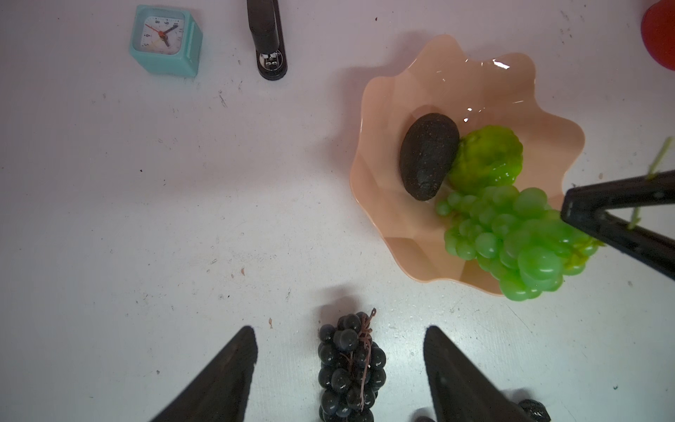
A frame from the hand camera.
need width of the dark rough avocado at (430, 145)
About 5.6 centimeters, judging by the image.
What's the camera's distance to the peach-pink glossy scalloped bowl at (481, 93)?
About 28.4 centimeters.
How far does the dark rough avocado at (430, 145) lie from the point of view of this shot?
I'd estimate 24.5 centimeters.
